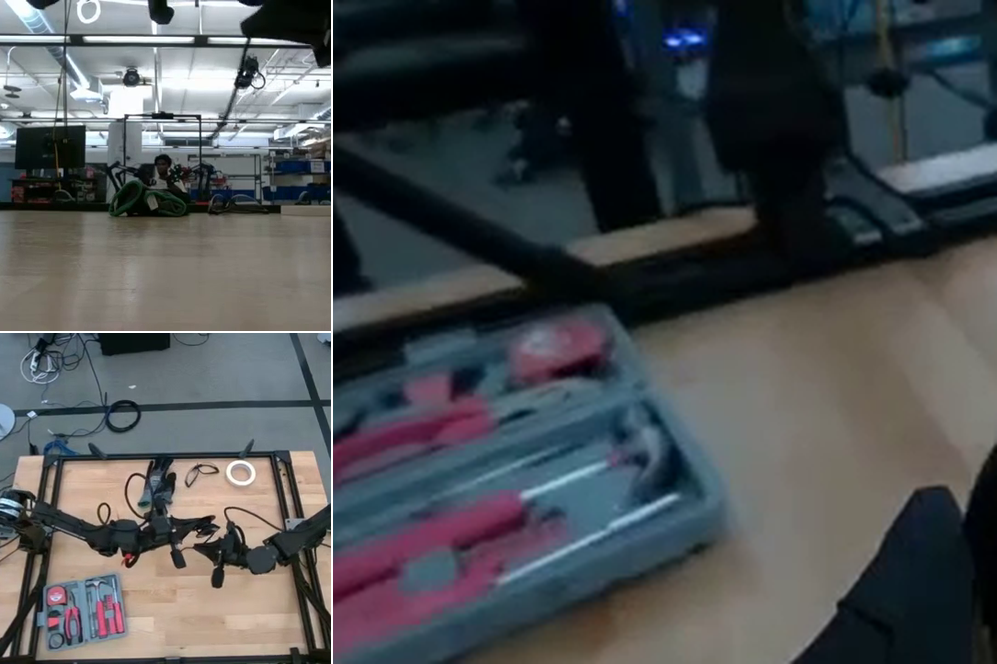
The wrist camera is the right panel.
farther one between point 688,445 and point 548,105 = Point 548,105
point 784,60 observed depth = 57.0 cm
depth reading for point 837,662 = 6.3 cm
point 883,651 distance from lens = 6.4 cm
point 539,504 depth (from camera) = 46.8 cm
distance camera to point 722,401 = 54.3 cm
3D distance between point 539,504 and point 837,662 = 41.6 cm
